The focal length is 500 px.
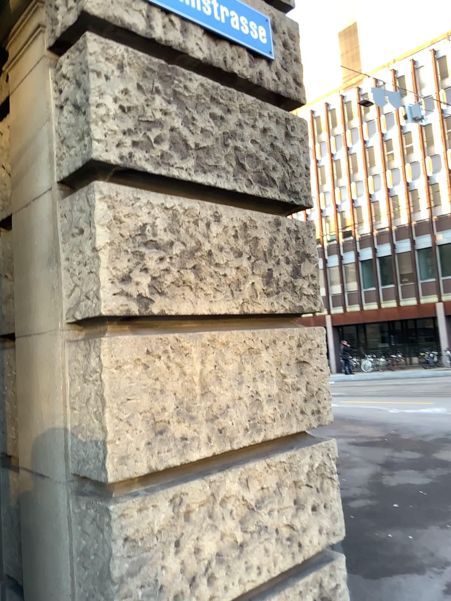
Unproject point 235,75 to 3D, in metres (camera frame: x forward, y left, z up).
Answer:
(2.13, -0.04, 0.94)

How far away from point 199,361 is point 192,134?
88 centimetres

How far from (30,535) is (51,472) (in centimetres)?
33

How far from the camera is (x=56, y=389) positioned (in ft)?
5.73

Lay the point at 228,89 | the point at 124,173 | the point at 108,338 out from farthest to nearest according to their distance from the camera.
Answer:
the point at 228,89 → the point at 124,173 → the point at 108,338

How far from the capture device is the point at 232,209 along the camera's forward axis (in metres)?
2.03

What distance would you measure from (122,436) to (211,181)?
1011 millimetres

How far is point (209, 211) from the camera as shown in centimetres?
193

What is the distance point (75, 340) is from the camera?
1675mm

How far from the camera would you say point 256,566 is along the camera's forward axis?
1849mm

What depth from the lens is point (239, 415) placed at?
1.90 meters

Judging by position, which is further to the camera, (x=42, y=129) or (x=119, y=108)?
(x=42, y=129)

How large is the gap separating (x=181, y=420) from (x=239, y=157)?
1096 mm

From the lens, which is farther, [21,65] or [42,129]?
[21,65]

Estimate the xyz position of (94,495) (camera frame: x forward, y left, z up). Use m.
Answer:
(1.60, 0.42, -0.65)

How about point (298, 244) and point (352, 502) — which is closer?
point (298, 244)

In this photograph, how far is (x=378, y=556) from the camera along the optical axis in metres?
3.77

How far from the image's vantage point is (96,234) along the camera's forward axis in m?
1.62

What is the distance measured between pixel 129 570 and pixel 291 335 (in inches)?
42.8

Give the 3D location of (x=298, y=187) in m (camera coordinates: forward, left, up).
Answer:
(2.31, -0.34, 0.49)

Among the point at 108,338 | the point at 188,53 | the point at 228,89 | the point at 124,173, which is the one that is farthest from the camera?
the point at 228,89

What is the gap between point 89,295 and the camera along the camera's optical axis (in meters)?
1.61

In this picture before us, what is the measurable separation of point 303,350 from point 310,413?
0.95 feet
